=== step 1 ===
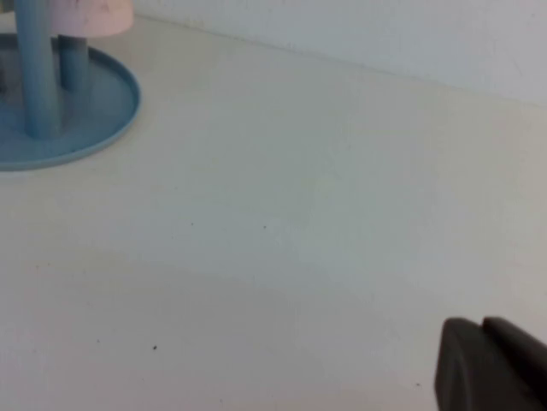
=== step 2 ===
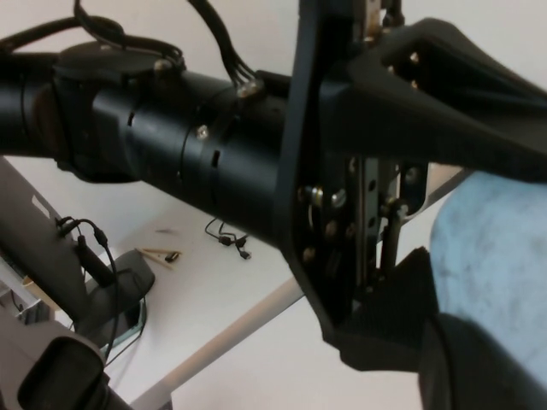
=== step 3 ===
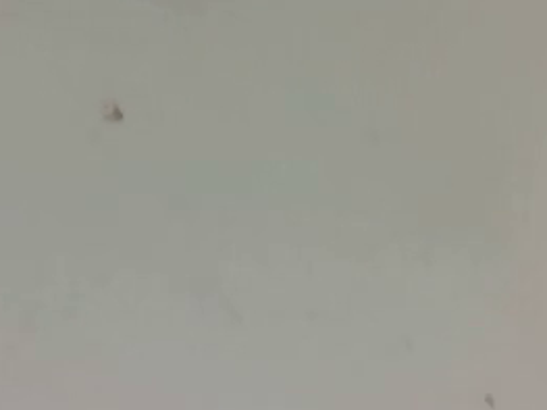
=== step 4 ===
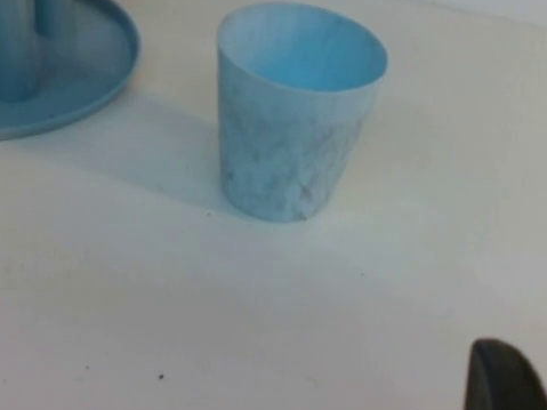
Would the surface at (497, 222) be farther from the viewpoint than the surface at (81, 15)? no
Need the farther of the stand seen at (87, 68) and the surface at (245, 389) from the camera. The stand seen at (87, 68) is further away.
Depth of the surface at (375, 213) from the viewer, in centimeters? Roughly 37.5cm from the viewpoint.
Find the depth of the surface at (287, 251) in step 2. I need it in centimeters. 18.4cm, roughly.
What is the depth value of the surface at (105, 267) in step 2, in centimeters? 91.0cm from the camera.
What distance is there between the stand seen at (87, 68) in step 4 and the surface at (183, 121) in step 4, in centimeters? Straight line: 7.4cm.
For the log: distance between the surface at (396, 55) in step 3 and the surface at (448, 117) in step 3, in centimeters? Best guess: 2.4cm.
